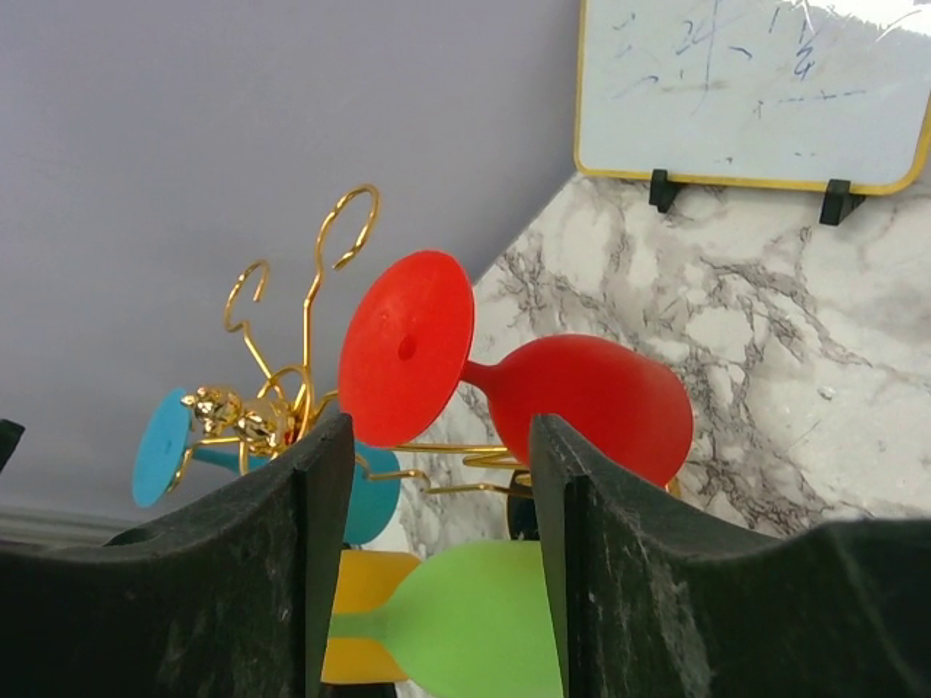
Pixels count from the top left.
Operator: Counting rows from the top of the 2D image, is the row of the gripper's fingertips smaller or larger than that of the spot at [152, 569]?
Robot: smaller
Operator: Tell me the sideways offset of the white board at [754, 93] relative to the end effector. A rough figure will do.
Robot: 9 inches to the right
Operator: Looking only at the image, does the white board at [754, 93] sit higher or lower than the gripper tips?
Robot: higher
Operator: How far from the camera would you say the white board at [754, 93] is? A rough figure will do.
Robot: about 17 inches
